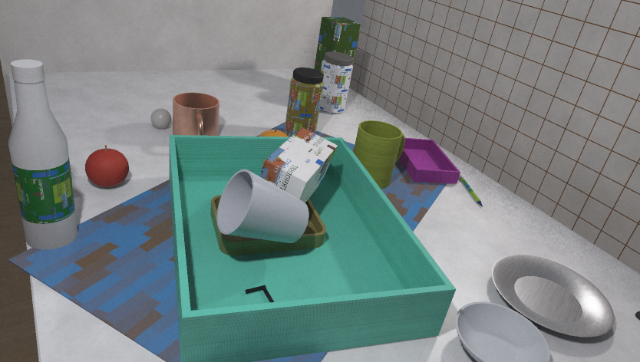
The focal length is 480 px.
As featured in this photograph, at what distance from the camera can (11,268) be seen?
1.649 metres

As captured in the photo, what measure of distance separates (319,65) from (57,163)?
30.84 inches

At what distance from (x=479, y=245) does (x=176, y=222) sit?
0.475 m

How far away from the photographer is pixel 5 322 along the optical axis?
4.764ft

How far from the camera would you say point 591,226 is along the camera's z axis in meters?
0.975

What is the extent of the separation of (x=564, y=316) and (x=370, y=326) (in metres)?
0.296

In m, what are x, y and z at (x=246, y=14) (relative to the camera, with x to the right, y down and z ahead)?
(-0.200, -0.455, 1.305)

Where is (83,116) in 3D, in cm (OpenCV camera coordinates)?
(-47.4, -13.0, 95.8)

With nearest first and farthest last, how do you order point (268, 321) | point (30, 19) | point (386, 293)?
point (268, 321) < point (386, 293) < point (30, 19)

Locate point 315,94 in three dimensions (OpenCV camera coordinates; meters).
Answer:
(-0.010, -0.173, 0.957)

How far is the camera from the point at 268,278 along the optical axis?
2.026 ft

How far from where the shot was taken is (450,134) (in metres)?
1.268

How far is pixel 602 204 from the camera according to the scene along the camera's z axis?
3.118ft

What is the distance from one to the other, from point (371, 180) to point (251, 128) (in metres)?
0.385

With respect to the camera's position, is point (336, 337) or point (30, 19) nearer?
point (336, 337)

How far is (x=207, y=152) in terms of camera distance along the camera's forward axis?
79.8 centimetres

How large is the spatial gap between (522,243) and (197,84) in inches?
33.38

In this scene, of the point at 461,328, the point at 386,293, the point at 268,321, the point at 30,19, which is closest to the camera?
the point at 268,321

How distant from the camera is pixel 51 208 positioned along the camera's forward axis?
582mm

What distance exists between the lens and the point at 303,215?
62.4 cm

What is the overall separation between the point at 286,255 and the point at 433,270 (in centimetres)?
20.6

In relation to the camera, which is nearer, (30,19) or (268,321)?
(268,321)
